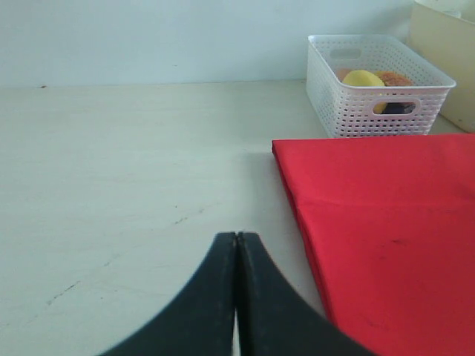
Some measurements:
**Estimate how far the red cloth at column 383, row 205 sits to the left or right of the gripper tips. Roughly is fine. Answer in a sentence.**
Laterally, the red cloth at column 383, row 205 lies away from the gripper tips by 148 millimetres to the right.

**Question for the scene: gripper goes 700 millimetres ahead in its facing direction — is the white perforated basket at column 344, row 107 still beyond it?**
Nope.

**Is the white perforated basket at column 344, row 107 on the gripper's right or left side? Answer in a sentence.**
To bring the tool in line with the white perforated basket at column 344, row 107, nudge it right.

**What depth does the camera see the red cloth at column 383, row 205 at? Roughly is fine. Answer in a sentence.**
The red cloth at column 383, row 205 has a depth from the camera of 375 millimetres.

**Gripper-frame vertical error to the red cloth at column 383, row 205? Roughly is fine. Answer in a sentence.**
For the arm to point straight at the red cloth at column 383, row 205, its up/down shift in the gripper's frame is 102 millimetres down.

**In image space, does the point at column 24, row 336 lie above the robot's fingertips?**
Nope.

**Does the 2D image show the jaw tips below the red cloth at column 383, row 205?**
Yep.

